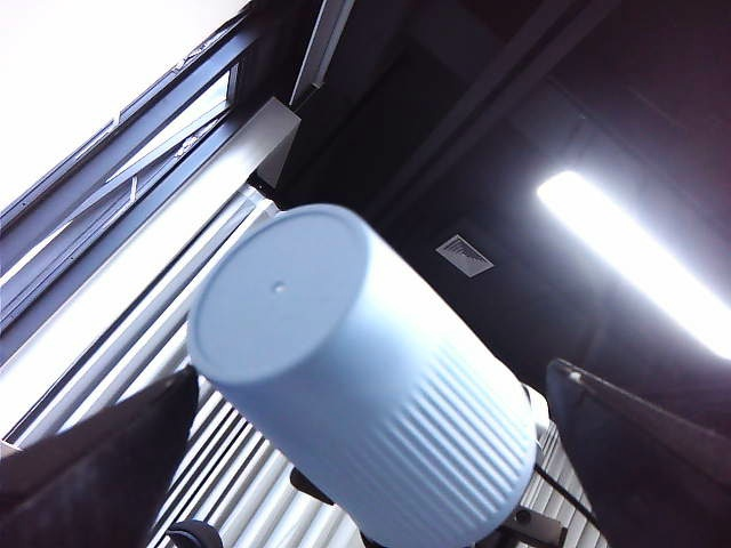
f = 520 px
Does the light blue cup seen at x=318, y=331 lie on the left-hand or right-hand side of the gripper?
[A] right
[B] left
B
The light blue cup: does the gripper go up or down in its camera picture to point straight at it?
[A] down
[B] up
B
